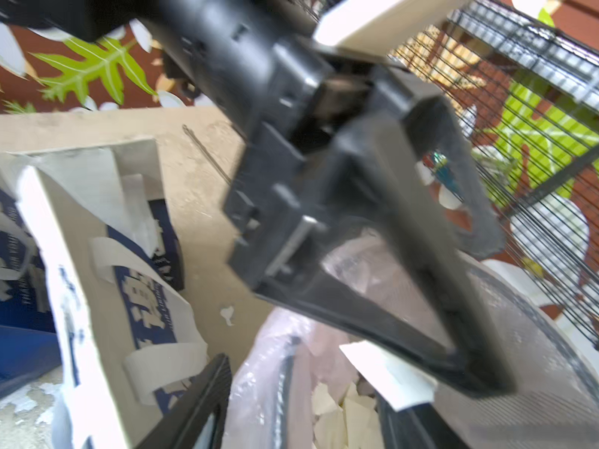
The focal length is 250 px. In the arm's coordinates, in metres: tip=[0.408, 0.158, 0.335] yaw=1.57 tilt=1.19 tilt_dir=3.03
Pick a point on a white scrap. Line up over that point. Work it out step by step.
White scrap: at (382, 373)
Spot straight below the gripper: (277, 393)
Gap right in the picture ≈ 0.024 m
Gap up in the picture ≈ -0.004 m
Picture right, in the arm's axes = (cos(yaw), sin(yaw)) = (cos(1.57), sin(1.57)) = (0.001, 1.000)
Picture up, in the arm's axes = (-sin(yaw), cos(yaw)) = (-1.000, 0.001)
Move = gap right × picture right + gap up × picture up = 0.024 × (0.001, 1.000) + (-0.004) × (-1.000, 0.001) = (0.004, 0.024) m
Goal = tip + move = (0.408, 0.158) + (0.004, 0.024) = (0.412, 0.182) m
Distance to move = √(0.004² + 0.024²) = 0.024 m
Lined up to begin with (within 0.02 m)? 0.024 ≥ 0.02, so no
